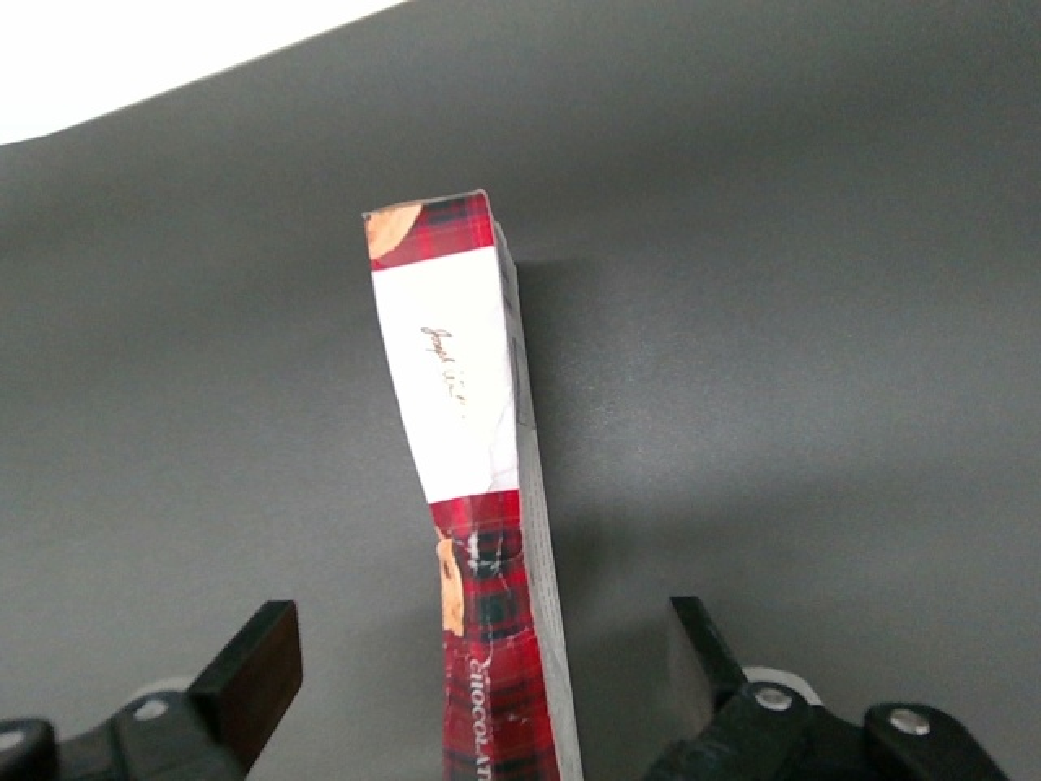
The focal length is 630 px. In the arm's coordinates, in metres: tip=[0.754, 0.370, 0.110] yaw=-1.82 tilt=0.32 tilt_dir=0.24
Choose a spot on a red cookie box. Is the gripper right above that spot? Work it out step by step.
Red cookie box: pixel (472, 539)
Going straight down, the gripper lands at: (492, 588)
Offset right in the image ≈ -0.006 m
Offset up in the image ≈ 0.014 m
Image right, in the arm's axes = (cos(yaw), sin(yaw)) = (cos(-1.82), sin(-1.82)) = (-0.247, -0.969)
Image up, in the arm's axes = (-sin(yaw), cos(yaw)) = (0.969, -0.247)
Move = offset right × image right + offset up × image up = -0.006 × (-0.247, -0.969) + 0.014 × (0.969, -0.247) = (0.015, 0.002) m
New position = tip + move = (0.754, 0.370) + (0.015, 0.002) = (0.769, 0.372) m
Length of the move = √(0.015² + 0.002²) = 0.015 m
Lined up (within 0.02 m)? 0.015 < 0.02, so yes
